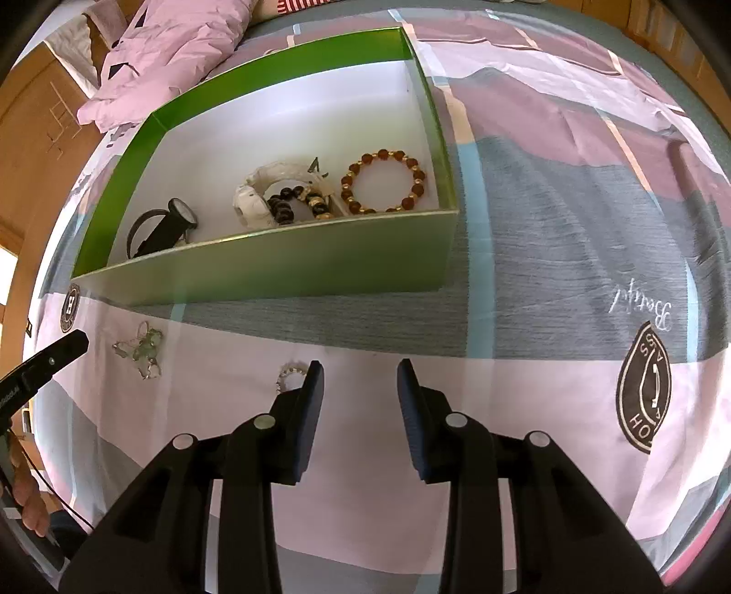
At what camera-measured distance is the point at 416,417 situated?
0.082m

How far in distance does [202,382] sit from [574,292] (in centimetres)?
24.3

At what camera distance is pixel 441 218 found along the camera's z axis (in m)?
0.086

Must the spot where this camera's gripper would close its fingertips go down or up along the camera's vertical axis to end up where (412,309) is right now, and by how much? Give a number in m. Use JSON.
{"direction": "up", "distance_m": 0.030}

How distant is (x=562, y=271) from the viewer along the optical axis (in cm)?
13.8

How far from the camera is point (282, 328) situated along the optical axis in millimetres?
163

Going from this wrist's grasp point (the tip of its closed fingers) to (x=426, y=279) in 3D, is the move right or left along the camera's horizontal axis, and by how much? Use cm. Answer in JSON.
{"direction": "right", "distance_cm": 3.1}

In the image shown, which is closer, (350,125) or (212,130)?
(350,125)

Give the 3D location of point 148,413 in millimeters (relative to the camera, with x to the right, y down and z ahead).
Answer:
(-170, 92, 162)

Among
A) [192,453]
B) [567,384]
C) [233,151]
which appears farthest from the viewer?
[233,151]

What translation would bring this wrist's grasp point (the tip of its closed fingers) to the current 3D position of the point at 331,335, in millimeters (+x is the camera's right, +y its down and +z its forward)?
(-18, -15, 26)

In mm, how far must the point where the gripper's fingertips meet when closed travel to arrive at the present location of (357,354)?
21

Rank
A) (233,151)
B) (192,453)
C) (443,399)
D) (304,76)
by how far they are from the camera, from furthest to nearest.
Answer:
1. (233,151)
2. (304,76)
3. (443,399)
4. (192,453)

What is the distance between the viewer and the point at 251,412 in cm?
14.9

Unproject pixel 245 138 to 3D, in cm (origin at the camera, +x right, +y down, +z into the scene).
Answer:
(-11.7, -16.1, 23.4)

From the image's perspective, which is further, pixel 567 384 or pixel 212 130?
pixel 212 130

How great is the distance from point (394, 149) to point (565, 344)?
17.5 cm

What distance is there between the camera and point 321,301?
0.163 meters

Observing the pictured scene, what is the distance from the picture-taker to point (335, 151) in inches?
7.87

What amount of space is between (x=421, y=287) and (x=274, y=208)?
0.310 ft

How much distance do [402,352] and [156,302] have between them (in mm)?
191

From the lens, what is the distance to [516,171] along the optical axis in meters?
0.161

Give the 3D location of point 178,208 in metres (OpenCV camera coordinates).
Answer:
(-0.146, -0.071, 0.183)

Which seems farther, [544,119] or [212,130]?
[212,130]

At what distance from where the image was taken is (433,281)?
13.9cm

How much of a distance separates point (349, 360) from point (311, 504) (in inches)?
3.48

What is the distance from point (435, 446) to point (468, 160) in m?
0.184
